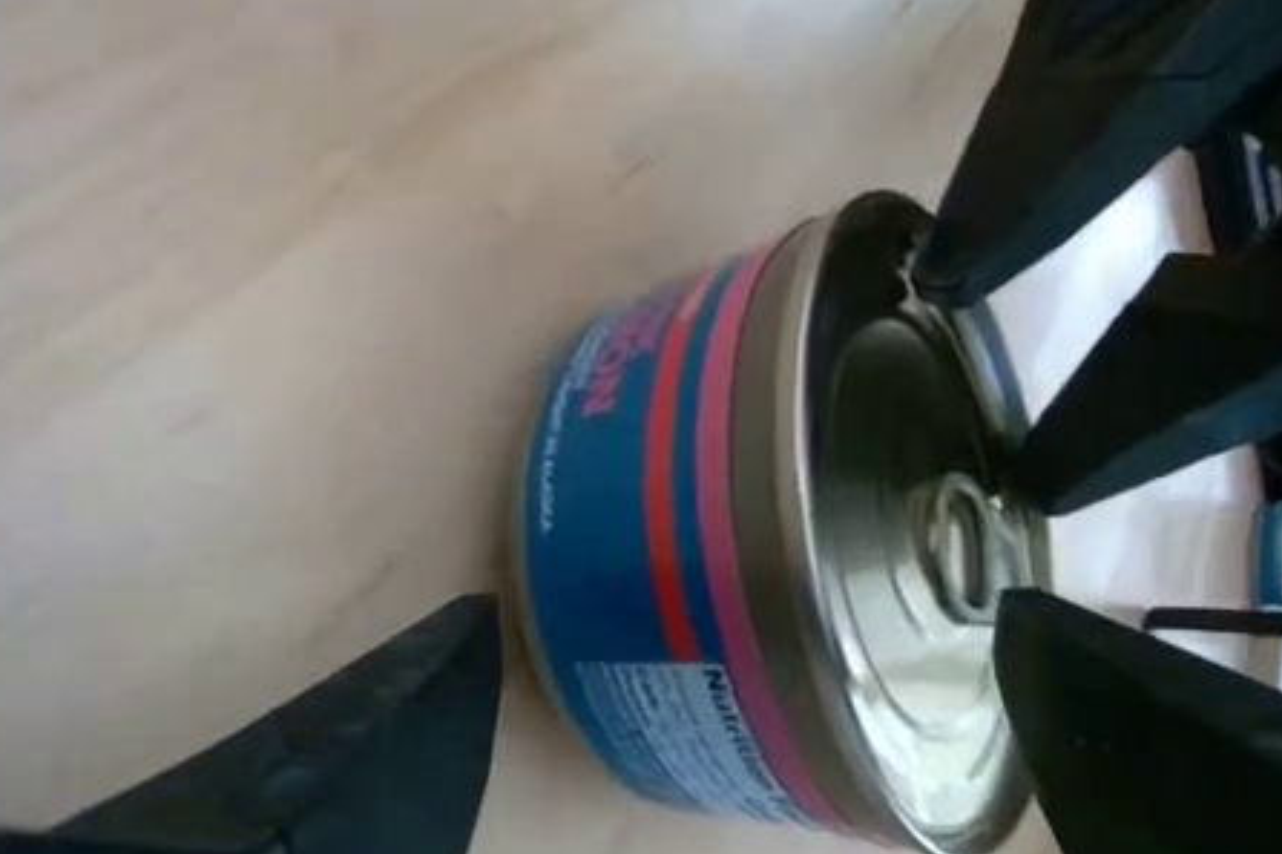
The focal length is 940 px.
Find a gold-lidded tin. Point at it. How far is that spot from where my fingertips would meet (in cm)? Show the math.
Where the fingertips would meet: at (739, 645), depth ≈ 10.9 cm
Gold-lidded tin: at (774, 542), depth ≈ 10.1 cm
Forward = object depth - fingertip depth = 10.1 - 10.9 = -0.8 cm
Right of the fingertips ≈ 0.3 cm
Down from the fingertips ≈ -1.2 cm
Straight-line distance = sqrt(forward^2 + right^2 + down^2) = sqrt((-0.8)^2 + 0.3^2 + (-1.2)^2) = 1.5 cm
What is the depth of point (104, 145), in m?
0.10
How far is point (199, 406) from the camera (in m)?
0.10
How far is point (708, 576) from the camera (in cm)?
10.7
